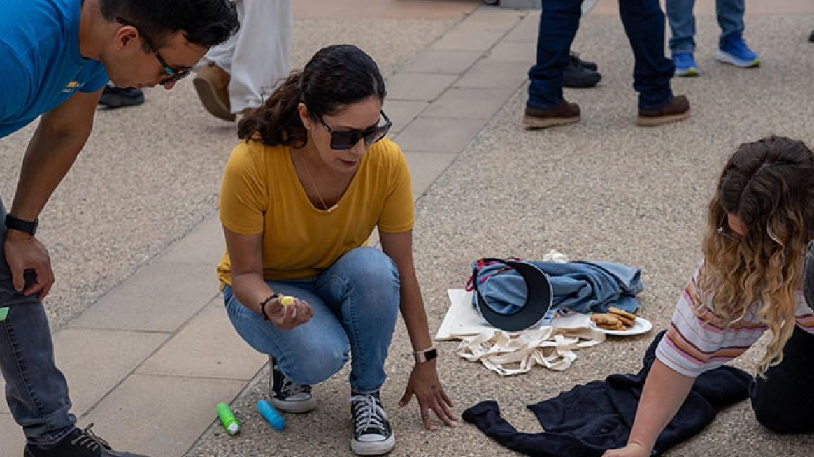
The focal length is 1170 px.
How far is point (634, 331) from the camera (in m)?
3.561
